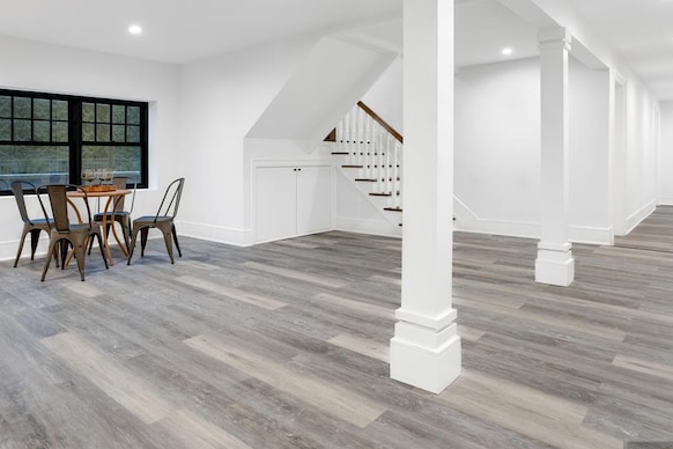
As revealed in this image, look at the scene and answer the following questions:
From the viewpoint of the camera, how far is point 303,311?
342 centimetres

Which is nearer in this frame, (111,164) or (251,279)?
(251,279)

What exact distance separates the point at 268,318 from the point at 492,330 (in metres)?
1.43

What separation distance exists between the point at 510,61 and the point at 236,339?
560 cm

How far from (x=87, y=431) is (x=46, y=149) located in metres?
4.86

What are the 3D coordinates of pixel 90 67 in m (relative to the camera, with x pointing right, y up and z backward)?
(-2.95, 1.88, -5.85)

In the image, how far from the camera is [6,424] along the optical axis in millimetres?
1928

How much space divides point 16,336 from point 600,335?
351 centimetres

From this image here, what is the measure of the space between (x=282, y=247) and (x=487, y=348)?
3.68 meters

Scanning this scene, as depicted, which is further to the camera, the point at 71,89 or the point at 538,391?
the point at 71,89

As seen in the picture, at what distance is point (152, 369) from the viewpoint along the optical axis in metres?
2.46

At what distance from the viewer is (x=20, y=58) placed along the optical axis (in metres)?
5.25

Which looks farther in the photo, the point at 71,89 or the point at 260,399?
the point at 71,89

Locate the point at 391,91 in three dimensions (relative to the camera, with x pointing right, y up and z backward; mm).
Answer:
(905, 2188, -8154)

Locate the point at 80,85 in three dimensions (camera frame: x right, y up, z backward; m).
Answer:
(-3.03, 1.65, -5.77)

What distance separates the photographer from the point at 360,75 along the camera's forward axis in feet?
20.3

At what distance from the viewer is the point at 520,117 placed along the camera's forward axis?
6.68m

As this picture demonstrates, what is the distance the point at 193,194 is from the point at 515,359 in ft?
17.2

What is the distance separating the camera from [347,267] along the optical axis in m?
4.86

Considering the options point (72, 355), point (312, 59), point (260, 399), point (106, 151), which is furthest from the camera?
point (106, 151)

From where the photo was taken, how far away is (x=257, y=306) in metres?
3.57

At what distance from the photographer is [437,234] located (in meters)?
2.24

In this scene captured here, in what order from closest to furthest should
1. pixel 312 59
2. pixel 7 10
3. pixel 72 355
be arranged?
pixel 72 355
pixel 7 10
pixel 312 59
